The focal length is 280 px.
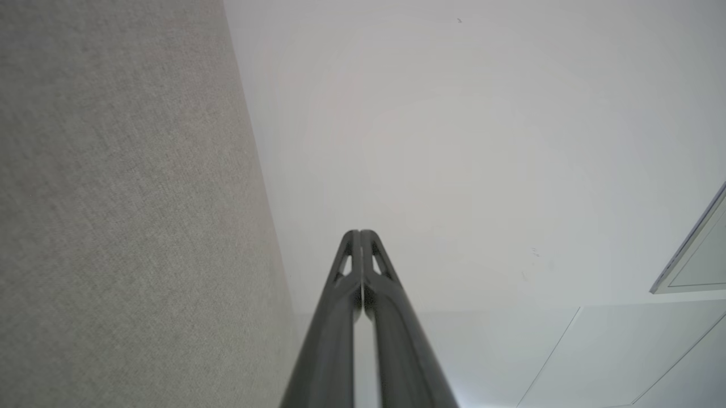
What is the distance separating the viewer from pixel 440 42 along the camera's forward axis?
46.6 cm

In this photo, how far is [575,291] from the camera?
2.452 ft

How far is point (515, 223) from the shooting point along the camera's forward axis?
643 millimetres

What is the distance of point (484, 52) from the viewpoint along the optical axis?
1.526 feet

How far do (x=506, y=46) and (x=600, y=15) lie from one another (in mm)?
144

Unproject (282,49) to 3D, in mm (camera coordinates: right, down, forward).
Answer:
(-139, -259, 494)

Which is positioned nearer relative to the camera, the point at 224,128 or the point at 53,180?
the point at 53,180

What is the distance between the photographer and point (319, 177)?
2.035 ft

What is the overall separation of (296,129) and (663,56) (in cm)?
66.2

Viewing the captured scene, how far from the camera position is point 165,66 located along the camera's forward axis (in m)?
0.210

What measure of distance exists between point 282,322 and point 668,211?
862 millimetres

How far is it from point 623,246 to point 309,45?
847mm

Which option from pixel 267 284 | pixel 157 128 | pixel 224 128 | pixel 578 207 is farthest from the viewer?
pixel 578 207

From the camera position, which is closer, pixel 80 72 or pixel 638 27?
pixel 80 72

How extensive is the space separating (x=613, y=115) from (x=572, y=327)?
28.76 inches

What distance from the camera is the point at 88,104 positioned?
0.482ft

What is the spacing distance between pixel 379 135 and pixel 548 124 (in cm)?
31.9

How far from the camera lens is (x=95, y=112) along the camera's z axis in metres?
0.150

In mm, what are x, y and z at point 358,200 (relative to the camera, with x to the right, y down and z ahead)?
(-7, 13, 645)

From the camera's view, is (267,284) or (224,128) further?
(267,284)

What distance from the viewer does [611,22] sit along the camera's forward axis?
419mm

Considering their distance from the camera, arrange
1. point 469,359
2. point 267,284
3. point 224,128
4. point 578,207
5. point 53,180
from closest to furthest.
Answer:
point 53,180, point 224,128, point 267,284, point 578,207, point 469,359

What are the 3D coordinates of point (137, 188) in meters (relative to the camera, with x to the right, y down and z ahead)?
(-0.145, -0.004, 0.178)
